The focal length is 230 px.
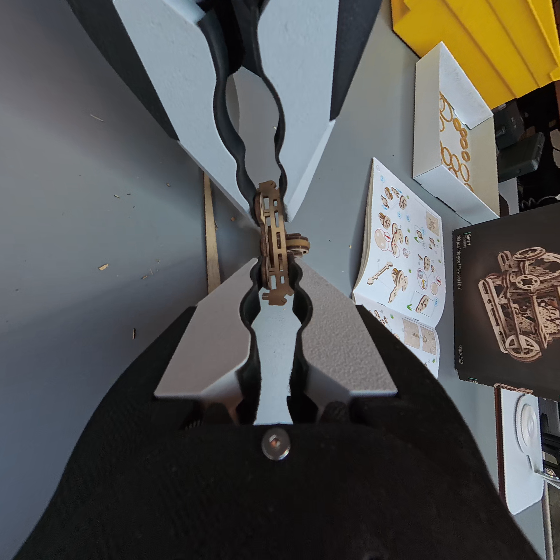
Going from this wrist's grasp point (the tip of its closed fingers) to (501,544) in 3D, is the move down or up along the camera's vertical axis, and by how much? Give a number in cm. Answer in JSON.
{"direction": "down", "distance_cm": 5.8}

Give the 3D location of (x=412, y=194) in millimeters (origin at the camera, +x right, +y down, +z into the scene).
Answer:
(160, -103, 284)

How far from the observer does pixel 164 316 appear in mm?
132

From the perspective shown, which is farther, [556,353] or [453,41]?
[453,41]

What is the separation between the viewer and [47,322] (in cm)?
10.6

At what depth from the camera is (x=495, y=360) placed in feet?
0.854

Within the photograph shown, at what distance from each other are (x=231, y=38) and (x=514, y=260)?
0.340 m

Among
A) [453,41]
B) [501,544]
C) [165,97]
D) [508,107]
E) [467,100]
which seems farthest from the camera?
[508,107]

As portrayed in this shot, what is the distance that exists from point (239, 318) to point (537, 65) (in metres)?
0.559

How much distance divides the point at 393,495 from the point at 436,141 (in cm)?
34.2

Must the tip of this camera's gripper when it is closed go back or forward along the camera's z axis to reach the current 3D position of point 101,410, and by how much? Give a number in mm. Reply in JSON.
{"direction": "back", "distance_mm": 93}

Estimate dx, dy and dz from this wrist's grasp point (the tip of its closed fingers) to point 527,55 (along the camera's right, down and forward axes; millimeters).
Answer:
(343, -296, 171)

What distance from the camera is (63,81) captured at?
11.9 cm

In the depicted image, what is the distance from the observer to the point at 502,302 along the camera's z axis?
10.46 inches

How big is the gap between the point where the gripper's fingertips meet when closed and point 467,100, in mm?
442

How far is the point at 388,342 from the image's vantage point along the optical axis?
0.079 m

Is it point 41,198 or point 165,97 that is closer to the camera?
point 165,97

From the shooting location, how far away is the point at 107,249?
0.121 meters

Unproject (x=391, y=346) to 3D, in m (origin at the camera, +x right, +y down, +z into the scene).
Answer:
(0.037, 0.022, 0.077)

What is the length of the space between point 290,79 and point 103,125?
4.26 inches

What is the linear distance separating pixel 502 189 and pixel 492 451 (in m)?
0.469

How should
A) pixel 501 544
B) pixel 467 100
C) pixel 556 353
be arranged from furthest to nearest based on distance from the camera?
pixel 467 100
pixel 556 353
pixel 501 544

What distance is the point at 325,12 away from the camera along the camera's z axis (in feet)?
0.228

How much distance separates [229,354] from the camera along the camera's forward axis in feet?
0.245

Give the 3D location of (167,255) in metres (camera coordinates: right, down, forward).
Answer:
(-0.065, -0.014, 0.136)

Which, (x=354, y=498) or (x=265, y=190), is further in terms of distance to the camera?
(x=265, y=190)
